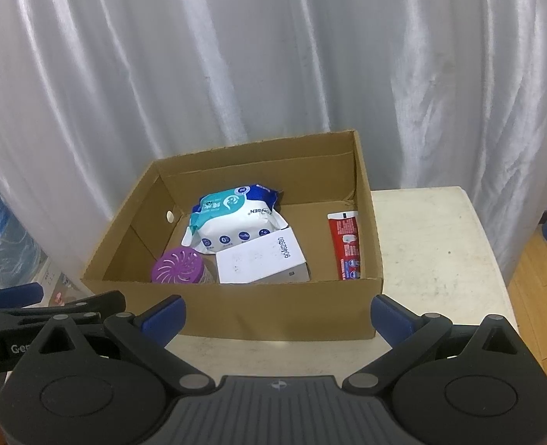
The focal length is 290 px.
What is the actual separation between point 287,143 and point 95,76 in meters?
0.416

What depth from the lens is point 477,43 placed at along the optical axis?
1.120 ft

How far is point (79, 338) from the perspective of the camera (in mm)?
64

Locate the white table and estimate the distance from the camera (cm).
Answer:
(437, 243), 32.2 cm

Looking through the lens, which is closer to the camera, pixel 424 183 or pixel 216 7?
pixel 216 7

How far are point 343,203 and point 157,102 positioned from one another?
0.371 m

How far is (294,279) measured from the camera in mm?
308

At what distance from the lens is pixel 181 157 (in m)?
0.387

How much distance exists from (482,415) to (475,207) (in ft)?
2.402

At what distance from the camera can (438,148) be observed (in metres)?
0.459

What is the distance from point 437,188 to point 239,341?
34.6 centimetres

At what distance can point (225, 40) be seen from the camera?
0.383m

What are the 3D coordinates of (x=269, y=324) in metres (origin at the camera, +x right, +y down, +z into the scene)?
(-0.004, 0.092, 0.251)

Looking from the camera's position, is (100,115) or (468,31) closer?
(468,31)

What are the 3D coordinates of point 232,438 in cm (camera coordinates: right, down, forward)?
(-0.7, 3.7, 3.9)

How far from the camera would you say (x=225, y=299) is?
0.228 metres

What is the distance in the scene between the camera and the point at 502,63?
35.8cm

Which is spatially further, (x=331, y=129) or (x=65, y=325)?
(x=331, y=129)
